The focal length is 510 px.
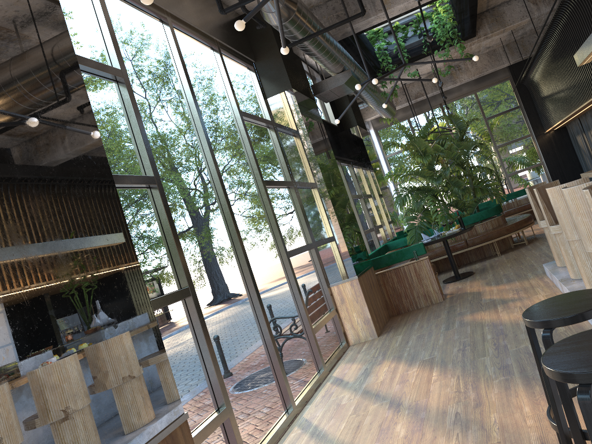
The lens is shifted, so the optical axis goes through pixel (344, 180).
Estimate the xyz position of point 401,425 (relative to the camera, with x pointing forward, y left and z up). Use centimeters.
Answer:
(343, -38, -164)

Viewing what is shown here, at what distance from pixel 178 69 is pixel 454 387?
3.55m

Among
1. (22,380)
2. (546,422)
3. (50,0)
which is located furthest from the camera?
(546,422)

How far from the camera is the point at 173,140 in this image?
4.15 m

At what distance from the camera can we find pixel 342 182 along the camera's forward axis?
7328 mm

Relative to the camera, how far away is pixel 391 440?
128 inches

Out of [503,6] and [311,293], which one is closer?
[311,293]

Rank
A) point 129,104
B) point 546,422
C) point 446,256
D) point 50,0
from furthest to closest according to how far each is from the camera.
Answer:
point 446,256 → point 129,104 → point 546,422 → point 50,0

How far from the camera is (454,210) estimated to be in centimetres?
1410

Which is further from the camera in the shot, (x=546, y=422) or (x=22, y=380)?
(x=546, y=422)

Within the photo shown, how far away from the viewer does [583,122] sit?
448 inches

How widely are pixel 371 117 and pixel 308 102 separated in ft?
22.4

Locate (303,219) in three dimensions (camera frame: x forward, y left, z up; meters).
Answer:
(6.39, 0.52, -0.49)

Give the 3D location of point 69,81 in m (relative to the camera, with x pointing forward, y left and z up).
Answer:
(2.52, 1.35, 0.49)

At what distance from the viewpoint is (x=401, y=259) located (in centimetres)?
720

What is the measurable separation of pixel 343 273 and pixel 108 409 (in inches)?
173

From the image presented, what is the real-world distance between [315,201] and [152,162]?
298 cm

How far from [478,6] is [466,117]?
4.85 m

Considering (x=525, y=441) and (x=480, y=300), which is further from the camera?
(x=480, y=300)

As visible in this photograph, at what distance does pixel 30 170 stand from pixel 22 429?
98 centimetres

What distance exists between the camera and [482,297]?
642 cm

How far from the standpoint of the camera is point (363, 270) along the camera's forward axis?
6.69 metres

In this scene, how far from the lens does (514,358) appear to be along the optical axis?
395cm
